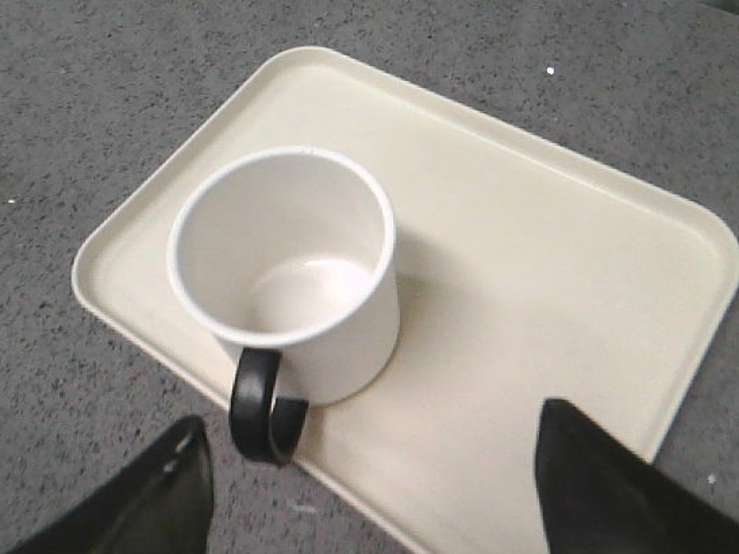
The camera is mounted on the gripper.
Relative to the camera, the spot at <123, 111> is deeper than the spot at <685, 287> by 10.6 centimetres.
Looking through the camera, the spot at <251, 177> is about 29.8 centimetres away.
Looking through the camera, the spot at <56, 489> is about 31.8 centimetres away.
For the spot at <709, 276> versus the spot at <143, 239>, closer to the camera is the spot at <709, 276>.
